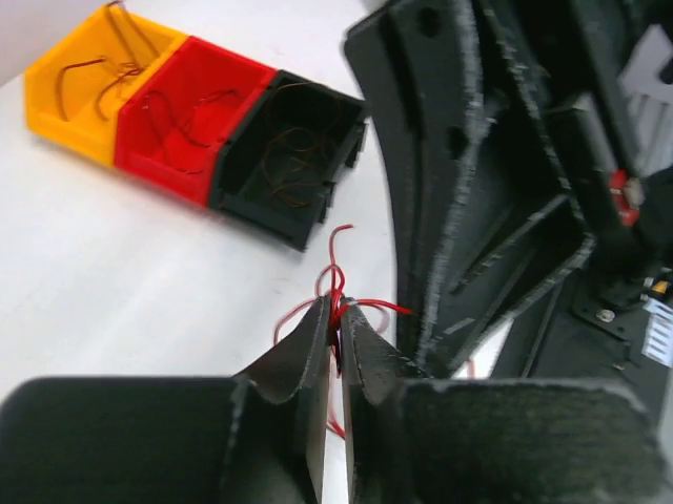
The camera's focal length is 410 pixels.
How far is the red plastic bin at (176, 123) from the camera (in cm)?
48.9
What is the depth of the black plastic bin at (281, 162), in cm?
46.9
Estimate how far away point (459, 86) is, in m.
0.11
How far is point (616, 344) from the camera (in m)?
0.44
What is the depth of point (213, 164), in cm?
42.4
